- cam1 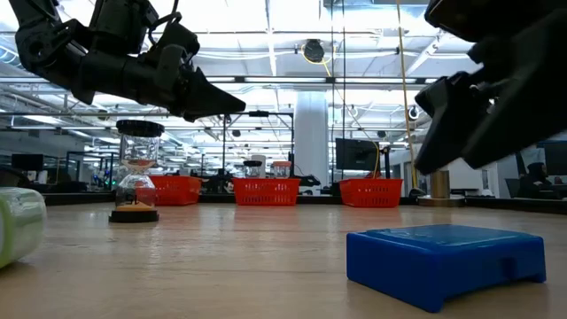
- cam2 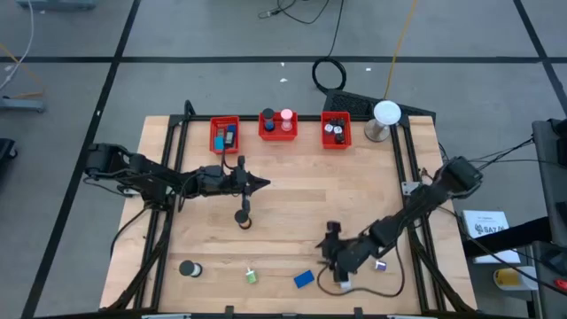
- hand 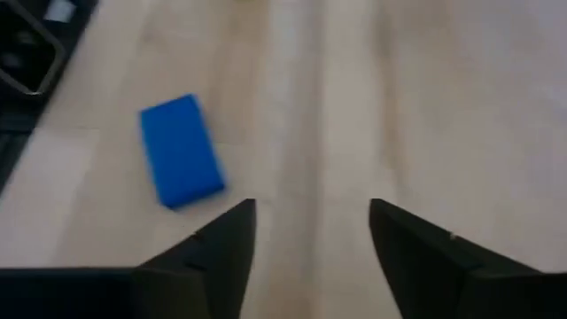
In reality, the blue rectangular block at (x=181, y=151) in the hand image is 3.5 cm wide.
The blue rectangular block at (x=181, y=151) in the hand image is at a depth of 15.3 cm.
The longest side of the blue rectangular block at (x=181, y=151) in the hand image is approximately 6.0 cm.
